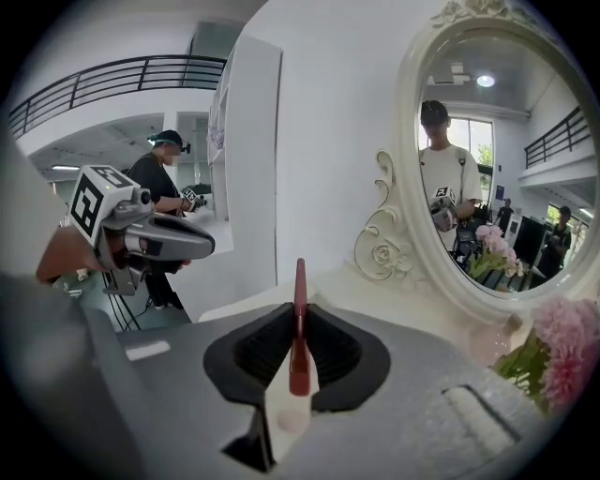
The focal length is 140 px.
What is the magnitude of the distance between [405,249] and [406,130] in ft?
0.808

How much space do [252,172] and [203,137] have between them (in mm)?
3925

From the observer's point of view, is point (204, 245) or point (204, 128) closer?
point (204, 245)

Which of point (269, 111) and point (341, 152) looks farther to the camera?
point (269, 111)

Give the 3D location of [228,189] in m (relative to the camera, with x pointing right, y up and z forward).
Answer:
(-0.325, 0.212, 0.593)

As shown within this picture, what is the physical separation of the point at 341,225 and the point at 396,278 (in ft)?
0.726

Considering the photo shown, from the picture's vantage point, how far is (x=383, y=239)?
30.0 centimetres

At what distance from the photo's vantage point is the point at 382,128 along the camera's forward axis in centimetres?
26.8

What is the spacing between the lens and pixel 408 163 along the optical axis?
0.218 metres

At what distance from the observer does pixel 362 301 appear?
29.3 centimetres

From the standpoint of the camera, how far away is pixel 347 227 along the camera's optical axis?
1.383 feet

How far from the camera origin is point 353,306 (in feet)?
0.916

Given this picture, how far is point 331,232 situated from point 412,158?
320 mm

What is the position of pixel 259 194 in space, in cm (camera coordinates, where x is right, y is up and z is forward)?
(-20.4, 21.2, 69.1)

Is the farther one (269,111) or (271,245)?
(271,245)

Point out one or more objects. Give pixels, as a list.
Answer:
- slim red makeup stick (298,322)
- ornate oval mirror (487,169)

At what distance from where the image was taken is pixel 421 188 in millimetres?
213

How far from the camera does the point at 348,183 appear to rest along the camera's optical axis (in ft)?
1.273
